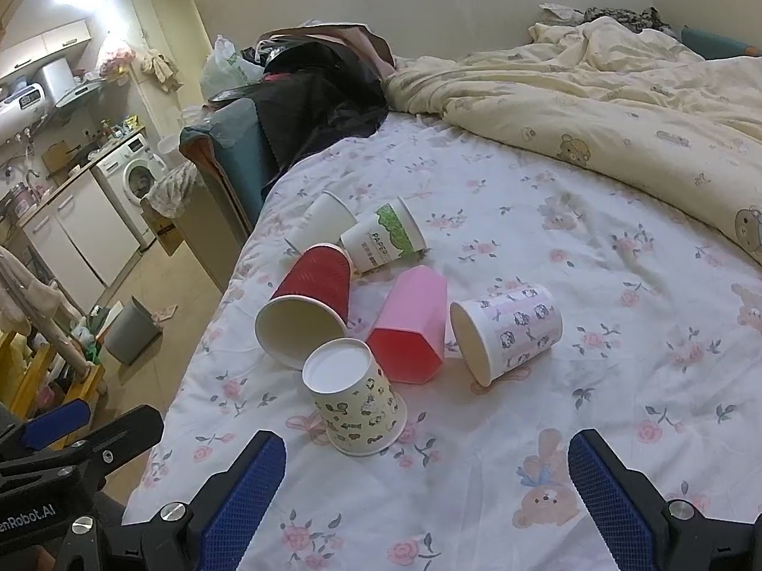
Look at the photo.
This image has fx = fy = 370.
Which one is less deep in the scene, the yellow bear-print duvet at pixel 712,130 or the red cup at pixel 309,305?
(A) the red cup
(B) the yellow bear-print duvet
(A) the red cup
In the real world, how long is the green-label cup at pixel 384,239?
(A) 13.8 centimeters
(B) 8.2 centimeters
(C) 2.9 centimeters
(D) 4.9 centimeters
(B) 8.2 centimeters
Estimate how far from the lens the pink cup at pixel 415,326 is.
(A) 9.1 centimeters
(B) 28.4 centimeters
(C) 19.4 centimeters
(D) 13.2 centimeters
(B) 28.4 centimeters
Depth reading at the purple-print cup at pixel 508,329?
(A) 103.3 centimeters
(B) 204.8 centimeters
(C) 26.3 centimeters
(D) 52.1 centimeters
(C) 26.3 centimeters
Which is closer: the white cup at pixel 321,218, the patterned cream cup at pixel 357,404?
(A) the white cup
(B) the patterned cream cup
(B) the patterned cream cup
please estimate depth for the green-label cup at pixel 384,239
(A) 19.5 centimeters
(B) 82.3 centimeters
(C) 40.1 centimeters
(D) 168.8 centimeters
(C) 40.1 centimeters
